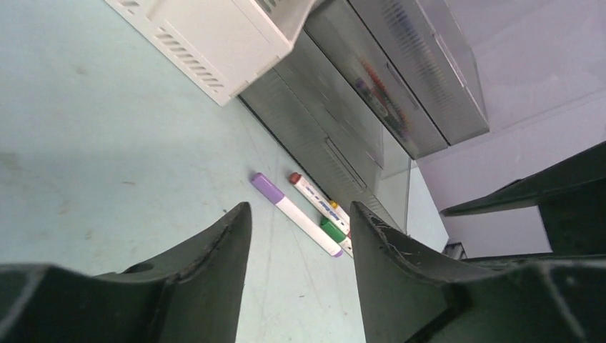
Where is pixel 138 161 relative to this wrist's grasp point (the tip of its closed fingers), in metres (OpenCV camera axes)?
(-0.106, -0.025, 0.049)

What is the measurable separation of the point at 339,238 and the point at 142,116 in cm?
21.6

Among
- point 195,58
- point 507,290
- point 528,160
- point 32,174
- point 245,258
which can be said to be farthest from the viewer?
point 528,160

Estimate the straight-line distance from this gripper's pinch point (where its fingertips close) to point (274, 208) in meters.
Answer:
0.131

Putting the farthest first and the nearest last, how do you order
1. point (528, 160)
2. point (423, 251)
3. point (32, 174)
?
point (528, 160)
point (32, 174)
point (423, 251)

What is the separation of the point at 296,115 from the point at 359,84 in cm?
11.2

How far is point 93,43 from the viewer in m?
0.203

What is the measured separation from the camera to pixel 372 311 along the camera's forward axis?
0.346 feet

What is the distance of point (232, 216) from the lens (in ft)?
0.397

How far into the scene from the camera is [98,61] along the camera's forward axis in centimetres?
20.2

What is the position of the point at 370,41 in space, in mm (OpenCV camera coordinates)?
(67, -133, 310)

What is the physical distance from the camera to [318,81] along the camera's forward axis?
36.0 centimetres

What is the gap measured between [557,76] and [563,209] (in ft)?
1.439

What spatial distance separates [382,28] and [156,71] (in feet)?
0.688

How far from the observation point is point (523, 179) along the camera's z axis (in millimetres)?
204

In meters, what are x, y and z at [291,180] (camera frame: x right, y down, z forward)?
(-0.012, 0.008, 0.300)

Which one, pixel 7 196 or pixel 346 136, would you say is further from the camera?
pixel 346 136

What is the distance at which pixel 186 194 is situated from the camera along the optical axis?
21.7cm

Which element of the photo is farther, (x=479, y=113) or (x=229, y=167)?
(x=479, y=113)

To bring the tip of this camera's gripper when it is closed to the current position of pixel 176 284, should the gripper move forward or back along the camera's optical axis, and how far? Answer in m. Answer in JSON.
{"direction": "back", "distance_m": 0.087}

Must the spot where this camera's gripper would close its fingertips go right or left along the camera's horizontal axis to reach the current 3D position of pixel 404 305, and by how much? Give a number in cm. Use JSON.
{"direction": "right", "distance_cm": 2.5}

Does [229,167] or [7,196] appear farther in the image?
[229,167]

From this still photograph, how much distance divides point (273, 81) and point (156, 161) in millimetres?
117

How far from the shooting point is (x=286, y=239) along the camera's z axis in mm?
275

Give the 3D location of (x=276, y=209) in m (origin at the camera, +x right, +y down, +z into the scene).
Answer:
(-0.025, 0.034, 0.279)

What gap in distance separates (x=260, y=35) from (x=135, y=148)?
117mm

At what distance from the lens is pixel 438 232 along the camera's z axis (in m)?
0.585
